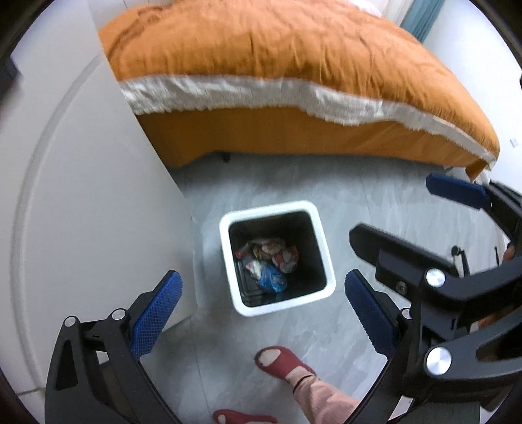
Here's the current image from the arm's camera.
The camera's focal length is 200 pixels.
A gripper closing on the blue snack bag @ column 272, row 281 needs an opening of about 91 millimeters.
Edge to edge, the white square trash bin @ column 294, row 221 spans 209 millimeters.
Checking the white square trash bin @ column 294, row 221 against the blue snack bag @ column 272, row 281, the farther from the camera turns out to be the blue snack bag.
